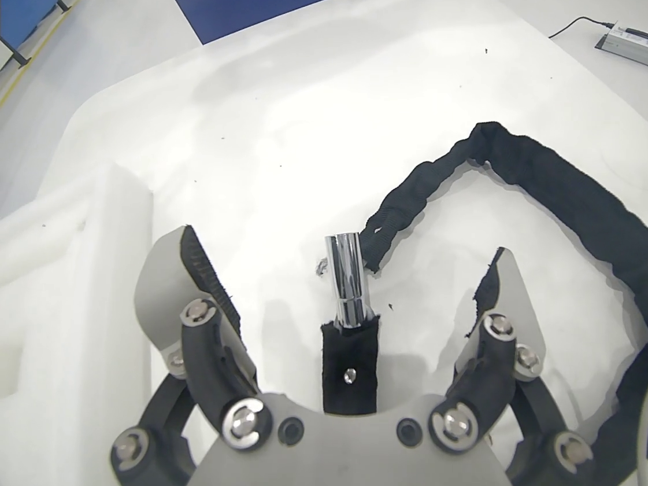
So which is further, the small grey power box at 622,44 or the shiny metal cylinder at 343,247?
small grey power box
Checking: how far is the shiny metal cylinder at 343,247 from the small grey power box at 622,44? (in millimeters) Just the number.
1614
Along whichever side is longest, how long is the shiny metal cylinder at 343,247? (in millimeters) Just the number.
48
need width of the shiny metal cylinder at 343,247
(in millimeters) Just the number.
17
